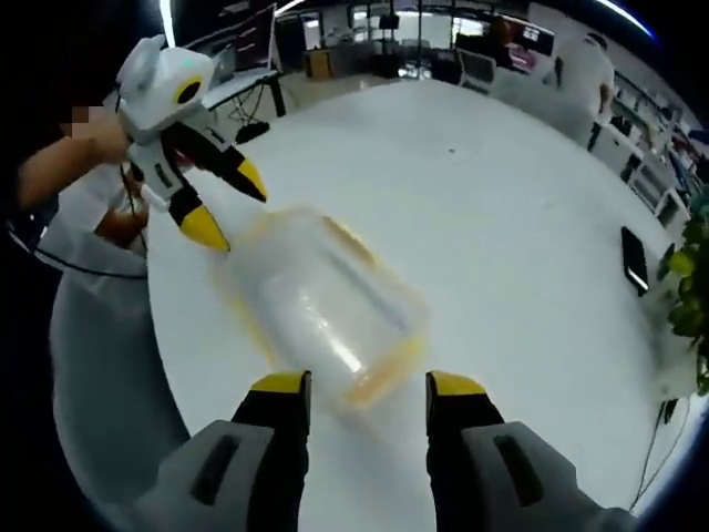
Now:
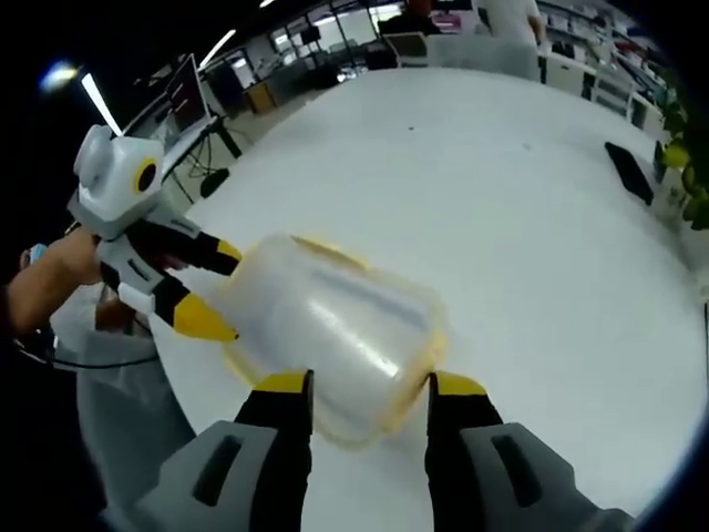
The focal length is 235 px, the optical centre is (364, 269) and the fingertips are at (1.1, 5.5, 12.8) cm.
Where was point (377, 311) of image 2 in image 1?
[373, 303]
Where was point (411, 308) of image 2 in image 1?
[400, 312]
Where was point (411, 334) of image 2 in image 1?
[392, 333]
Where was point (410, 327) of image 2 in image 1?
[396, 325]
